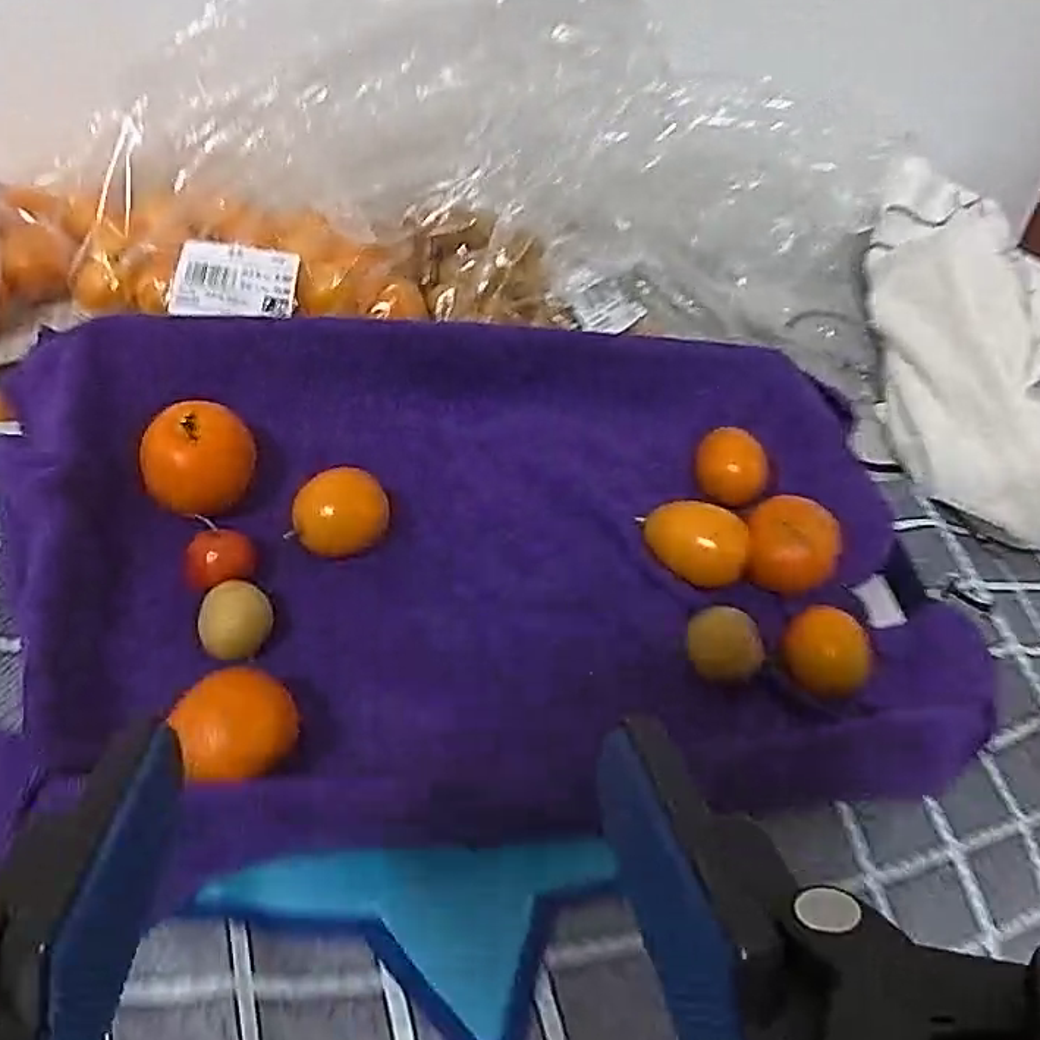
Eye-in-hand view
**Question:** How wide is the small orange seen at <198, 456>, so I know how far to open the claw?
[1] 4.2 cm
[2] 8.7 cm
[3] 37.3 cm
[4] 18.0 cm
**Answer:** [1] 4.2 cm

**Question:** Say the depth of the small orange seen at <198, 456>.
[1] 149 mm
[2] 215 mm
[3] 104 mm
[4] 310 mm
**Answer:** [4] 310 mm

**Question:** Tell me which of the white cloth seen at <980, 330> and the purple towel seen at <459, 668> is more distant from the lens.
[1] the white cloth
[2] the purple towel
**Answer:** [1] the white cloth

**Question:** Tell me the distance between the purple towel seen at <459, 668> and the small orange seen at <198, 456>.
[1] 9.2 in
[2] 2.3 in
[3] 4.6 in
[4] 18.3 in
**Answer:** [3] 4.6 in

